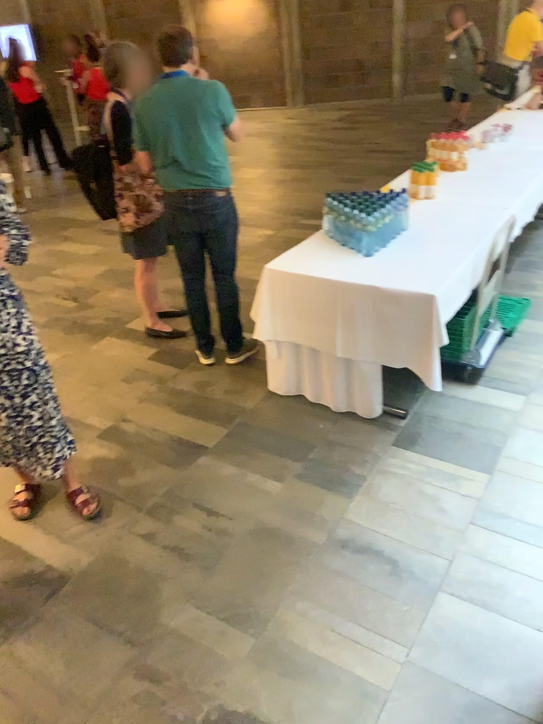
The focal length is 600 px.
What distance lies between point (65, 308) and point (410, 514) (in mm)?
3066

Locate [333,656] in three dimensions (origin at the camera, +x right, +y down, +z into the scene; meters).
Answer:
(0.20, 0.96, 1.92)

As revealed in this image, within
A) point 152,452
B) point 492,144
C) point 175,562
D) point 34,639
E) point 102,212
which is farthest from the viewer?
point 492,144

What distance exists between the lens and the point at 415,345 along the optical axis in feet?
8.63

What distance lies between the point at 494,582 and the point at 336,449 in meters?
0.92

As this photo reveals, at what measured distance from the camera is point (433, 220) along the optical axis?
3.25 metres

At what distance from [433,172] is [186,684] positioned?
3315mm

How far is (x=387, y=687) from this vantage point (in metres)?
1.82

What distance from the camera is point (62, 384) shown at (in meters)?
3.52

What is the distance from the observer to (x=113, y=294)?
15.1 feet

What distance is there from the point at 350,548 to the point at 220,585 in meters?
0.51

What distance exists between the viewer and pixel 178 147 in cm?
291

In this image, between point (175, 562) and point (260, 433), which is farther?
point (260, 433)

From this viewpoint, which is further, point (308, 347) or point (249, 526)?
point (308, 347)

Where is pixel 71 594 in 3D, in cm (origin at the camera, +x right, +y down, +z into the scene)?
(-74, 89, 223)

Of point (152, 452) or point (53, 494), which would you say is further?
point (152, 452)

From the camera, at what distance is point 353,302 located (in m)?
2.67

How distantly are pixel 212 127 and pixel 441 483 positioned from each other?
2.01 meters

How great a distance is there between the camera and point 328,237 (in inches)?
120

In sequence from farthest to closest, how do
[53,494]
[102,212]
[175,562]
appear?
[102,212]
[53,494]
[175,562]

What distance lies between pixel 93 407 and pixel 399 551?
1.83 metres

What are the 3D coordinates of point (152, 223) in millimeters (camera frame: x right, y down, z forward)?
(-648, -721, 3318)

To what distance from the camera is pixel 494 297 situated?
3.88m
